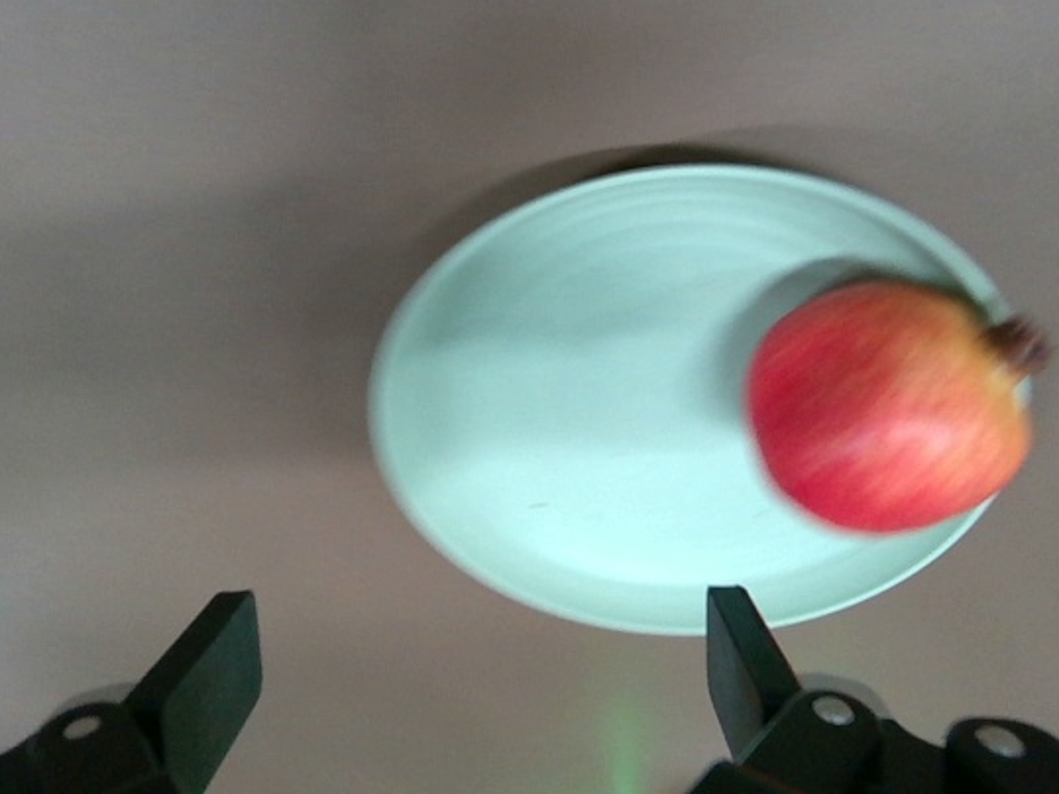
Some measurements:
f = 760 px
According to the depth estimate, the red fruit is 18.8 centimetres from the camera.
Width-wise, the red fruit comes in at 6.7 centimetres.
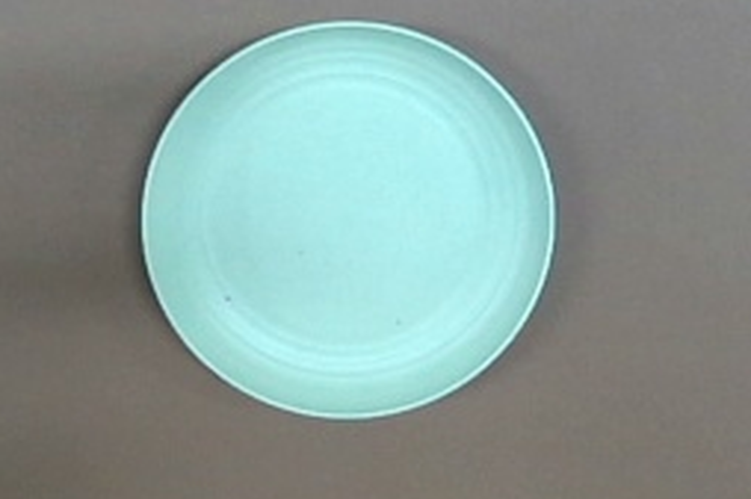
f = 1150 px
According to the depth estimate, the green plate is 63.8 centimetres from the camera.
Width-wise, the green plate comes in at 22.5 centimetres.
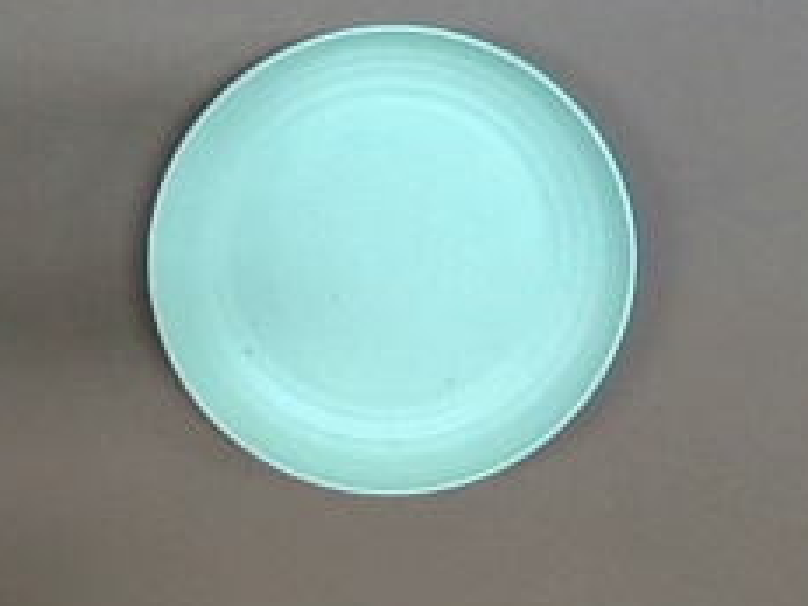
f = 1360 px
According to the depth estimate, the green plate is 64.0 centimetres from the camera.
